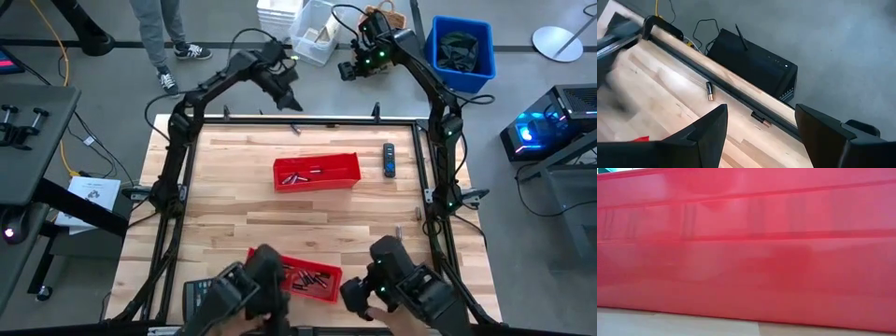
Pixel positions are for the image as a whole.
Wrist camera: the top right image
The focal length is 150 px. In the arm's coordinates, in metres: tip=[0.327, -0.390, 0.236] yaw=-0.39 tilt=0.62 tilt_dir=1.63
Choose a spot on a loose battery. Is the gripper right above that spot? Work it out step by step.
Loose battery: pixel (709, 90)
Spot straight below the gripper: (786, 111)
Error right in the image ≈ -0.185 m
Error up in the image ≈ 0.052 m
Image right, in the arm's axes = (cos(yaw), sin(yaw)) = (cos(-0.39), sin(-0.39)) = (0.925, -0.380)
Image up, in the arm's axes = (-sin(yaw), cos(yaw)) = (0.380, 0.925)
Move = error right × image right + error up × image up = -0.185 × (0.925, -0.380) + 0.052 × (0.380, 0.925) = (-0.151, 0.118) m
New position = tip + move = (0.327, -0.390) + (-0.151, 0.118) = (0.176, -0.272) m
Length of the move = √((-0.151)² + 0.118²) = 0.192 m
Lined up (within 0.02 m)? 0.192 ≥ 0.02, so no
